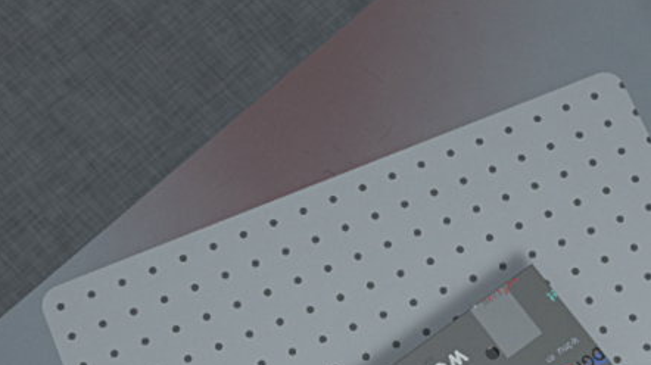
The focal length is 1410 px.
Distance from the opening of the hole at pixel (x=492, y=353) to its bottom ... 0.007 m
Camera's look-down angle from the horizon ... 71 degrees
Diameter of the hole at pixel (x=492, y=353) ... 0.008 m
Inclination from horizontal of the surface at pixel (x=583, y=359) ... 0 degrees
